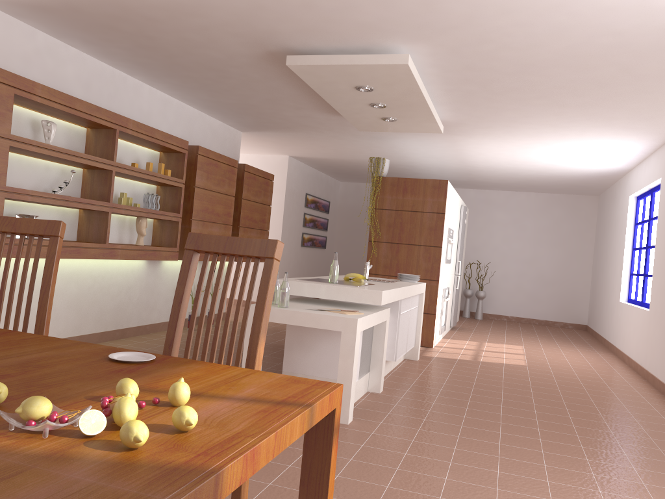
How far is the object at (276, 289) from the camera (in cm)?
387.7
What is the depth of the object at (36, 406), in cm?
86.4
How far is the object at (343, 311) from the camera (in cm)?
380.5
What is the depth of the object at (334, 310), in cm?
379.5
